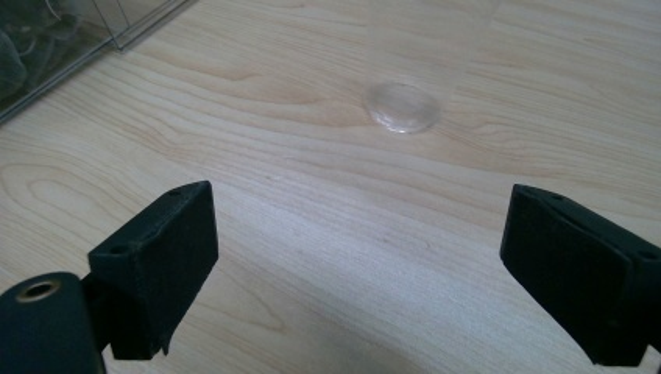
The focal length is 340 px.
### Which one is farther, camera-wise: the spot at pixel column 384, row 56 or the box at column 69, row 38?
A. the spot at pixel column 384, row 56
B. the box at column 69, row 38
B.

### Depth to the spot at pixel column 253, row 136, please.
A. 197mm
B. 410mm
A.

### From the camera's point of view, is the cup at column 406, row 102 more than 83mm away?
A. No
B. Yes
B.

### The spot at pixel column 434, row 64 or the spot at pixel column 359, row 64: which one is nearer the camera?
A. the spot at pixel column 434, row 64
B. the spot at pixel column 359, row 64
A.

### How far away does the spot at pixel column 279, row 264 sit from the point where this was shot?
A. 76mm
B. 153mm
B.

